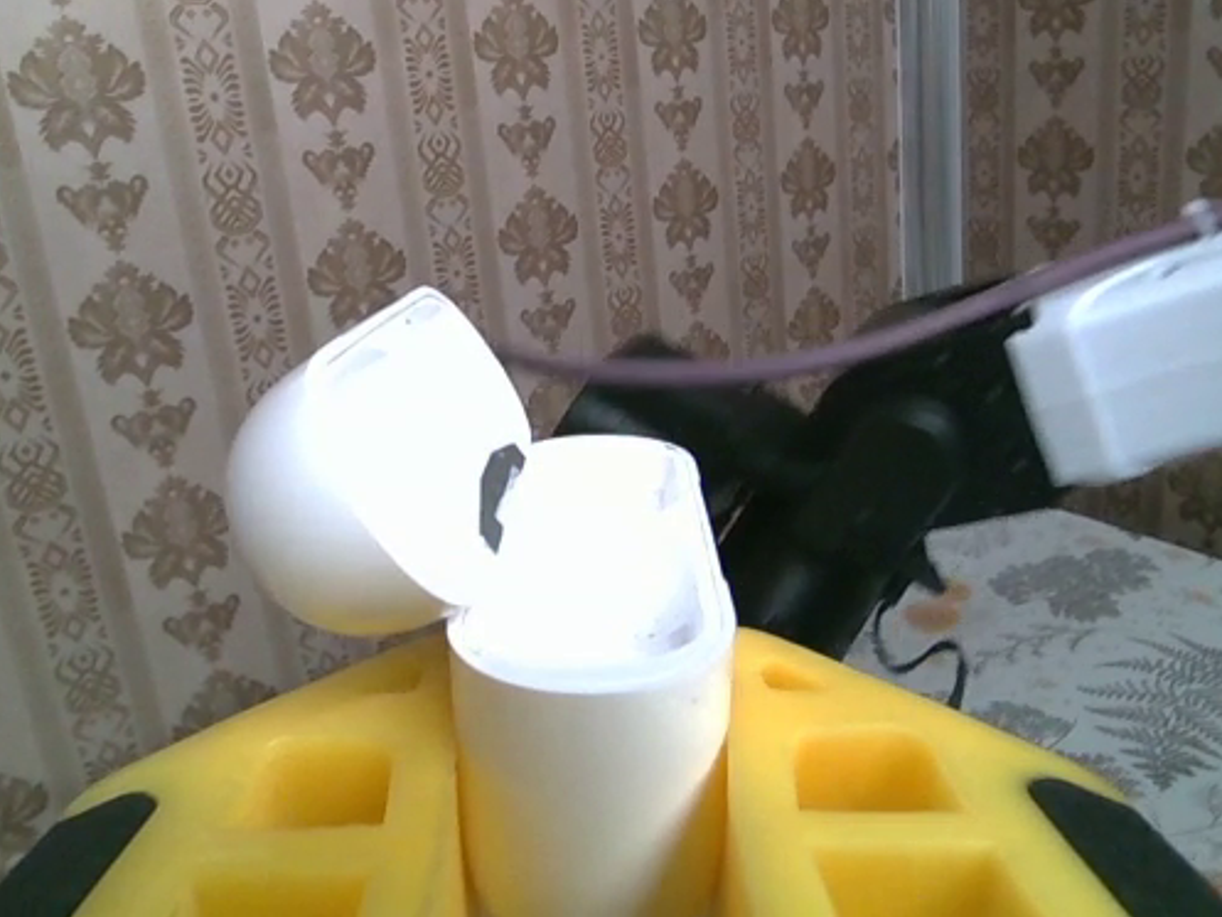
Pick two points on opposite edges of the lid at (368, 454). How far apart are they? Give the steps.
Physical size ≈ 2.0 cm
Edges: (308, 361), (465, 605)
Size in pixels = sqrt((465 - 308)^2 + (605 - 361)^2) = 290 px
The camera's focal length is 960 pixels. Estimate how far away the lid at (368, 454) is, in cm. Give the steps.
Distance = focal length * physical size / size in pixels = 960 * 2.0 / 290 = 6.6 cm
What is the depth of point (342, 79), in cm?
60.9
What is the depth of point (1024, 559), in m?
0.751
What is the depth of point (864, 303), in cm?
92.2
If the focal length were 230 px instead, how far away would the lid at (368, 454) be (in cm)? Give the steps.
Distance = focal length * physical size / size in pixels = 230 * 2.0 / 290 = 1.6 cm
